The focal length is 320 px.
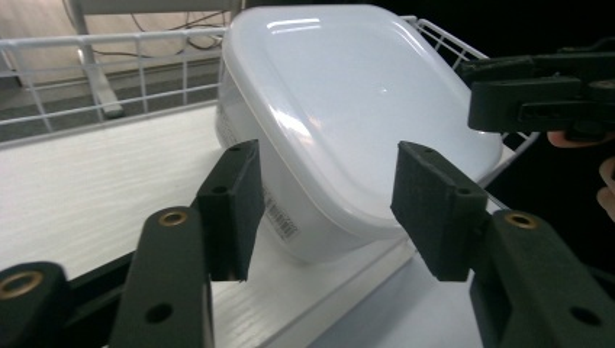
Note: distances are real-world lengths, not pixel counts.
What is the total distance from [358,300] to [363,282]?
0.02 meters

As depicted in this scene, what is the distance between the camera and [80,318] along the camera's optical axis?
0.200ft

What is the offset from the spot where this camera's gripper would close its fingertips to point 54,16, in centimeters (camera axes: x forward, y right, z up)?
(157.3, -137.5, 85.2)

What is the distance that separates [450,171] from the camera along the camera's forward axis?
91 mm

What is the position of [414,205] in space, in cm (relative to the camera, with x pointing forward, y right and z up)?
(10.3, 3.5, -1.0)

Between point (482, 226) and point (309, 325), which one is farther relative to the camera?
point (309, 325)

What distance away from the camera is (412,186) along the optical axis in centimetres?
10.4

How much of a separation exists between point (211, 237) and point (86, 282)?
0.03 m

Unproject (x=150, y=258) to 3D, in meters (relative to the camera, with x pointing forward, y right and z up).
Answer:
(0.061, -0.031, -0.016)

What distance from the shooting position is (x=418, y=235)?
0.328 feet

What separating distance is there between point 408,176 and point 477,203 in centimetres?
3.0

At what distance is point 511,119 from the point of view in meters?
0.15

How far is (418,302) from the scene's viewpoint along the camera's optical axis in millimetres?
384

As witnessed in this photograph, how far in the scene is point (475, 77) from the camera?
18.6 cm

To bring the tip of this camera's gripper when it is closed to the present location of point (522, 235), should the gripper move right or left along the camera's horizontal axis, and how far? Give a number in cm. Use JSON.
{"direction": "right", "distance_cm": 3.9}

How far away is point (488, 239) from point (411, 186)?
0.03 meters

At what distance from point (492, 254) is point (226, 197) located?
0.06 m

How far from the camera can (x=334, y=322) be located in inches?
12.97

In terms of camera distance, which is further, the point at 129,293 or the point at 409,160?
the point at 409,160

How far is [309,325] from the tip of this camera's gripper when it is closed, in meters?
0.26

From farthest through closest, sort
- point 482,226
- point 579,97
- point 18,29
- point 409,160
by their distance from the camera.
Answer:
1. point 18,29
2. point 579,97
3. point 409,160
4. point 482,226

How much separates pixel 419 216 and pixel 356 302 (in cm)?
28.1

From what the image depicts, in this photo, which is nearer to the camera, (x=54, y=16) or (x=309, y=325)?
(x=309, y=325)

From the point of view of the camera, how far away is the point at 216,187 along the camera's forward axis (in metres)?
0.08

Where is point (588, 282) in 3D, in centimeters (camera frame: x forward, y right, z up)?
(5.8, 5.2, -2.0)

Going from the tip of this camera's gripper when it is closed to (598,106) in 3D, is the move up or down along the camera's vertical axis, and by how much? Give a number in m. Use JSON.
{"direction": "up", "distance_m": 0.031}

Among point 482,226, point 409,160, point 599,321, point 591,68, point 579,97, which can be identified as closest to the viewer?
point 599,321
